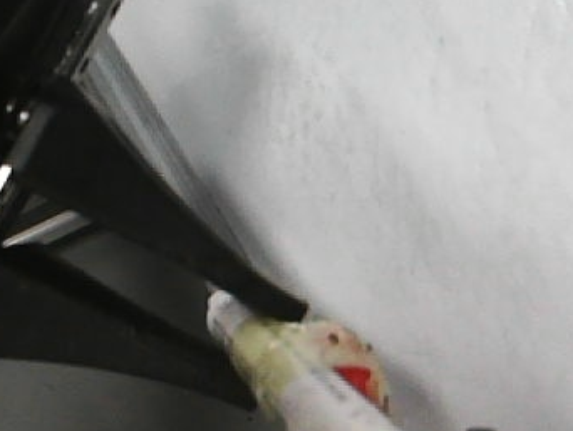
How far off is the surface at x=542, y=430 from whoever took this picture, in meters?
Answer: about 0.204 m
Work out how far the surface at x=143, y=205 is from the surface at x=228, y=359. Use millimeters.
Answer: about 39 mm
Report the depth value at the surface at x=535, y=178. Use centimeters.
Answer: about 20.7 cm
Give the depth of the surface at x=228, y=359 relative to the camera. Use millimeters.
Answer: about 181 mm
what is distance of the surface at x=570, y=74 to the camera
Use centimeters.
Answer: about 20.1 cm
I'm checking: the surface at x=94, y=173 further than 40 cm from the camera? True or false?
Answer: false
